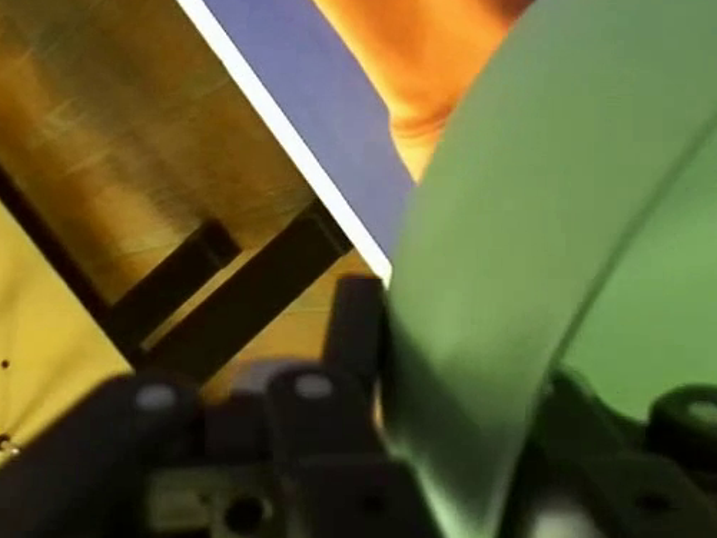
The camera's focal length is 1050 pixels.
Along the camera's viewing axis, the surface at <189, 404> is 11.9 centimeters out.
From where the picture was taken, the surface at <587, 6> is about 12.9 centimeters away.
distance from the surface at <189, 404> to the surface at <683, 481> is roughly 5.1 centimeters
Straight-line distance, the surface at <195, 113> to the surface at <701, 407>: 231.6 centimeters.
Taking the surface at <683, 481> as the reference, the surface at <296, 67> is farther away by 39.7 centimeters.
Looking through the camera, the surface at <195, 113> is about 237.7 centimeters away.
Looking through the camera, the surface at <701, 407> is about 12.9 centimeters away.
